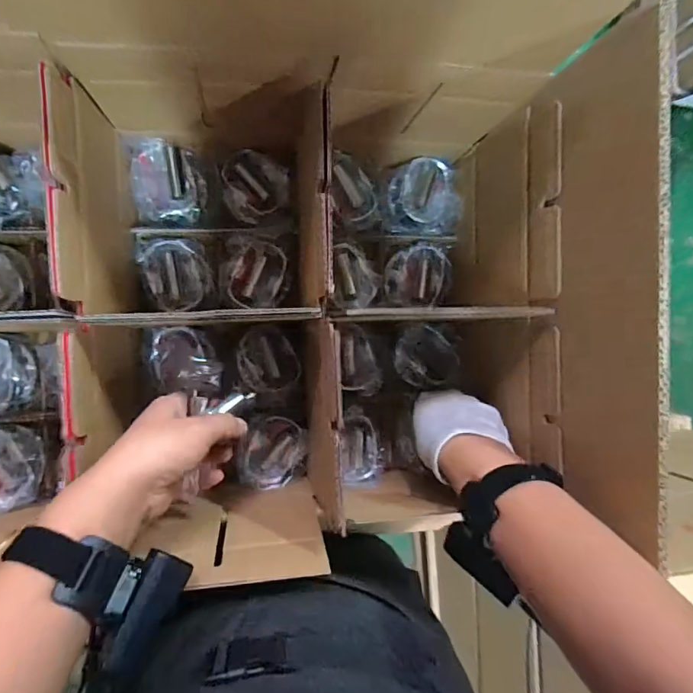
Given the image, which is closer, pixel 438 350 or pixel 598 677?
pixel 598 677

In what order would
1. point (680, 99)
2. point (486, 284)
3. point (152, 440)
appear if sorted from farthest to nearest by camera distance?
point (680, 99), point (486, 284), point (152, 440)

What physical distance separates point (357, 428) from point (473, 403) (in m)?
0.12

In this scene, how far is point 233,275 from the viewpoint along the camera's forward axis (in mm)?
478

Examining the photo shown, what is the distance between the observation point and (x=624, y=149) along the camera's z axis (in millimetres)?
317

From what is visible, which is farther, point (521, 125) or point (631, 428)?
point (521, 125)

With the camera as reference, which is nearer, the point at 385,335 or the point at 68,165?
the point at 68,165

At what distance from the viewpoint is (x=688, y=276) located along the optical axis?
58.07 inches

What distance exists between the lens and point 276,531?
0.39 m

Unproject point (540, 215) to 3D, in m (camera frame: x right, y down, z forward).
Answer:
(0.159, -0.108, 0.393)

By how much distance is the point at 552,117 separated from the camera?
378 mm

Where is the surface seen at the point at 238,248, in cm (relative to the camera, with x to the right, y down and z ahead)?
(-11.5, -10.2, 48.1)

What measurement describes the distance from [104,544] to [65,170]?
250 millimetres

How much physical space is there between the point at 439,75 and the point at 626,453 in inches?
12.00

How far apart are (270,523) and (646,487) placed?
0.28 meters

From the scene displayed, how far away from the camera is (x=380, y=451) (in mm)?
508

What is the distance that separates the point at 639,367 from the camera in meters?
0.31

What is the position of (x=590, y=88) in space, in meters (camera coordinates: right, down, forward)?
(0.172, -0.183, 0.342)

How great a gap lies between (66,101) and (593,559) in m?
0.45

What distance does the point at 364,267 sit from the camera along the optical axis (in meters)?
0.50

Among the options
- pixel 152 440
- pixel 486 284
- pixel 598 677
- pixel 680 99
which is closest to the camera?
pixel 598 677

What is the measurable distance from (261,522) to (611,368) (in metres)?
0.30

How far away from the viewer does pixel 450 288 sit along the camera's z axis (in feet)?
1.71
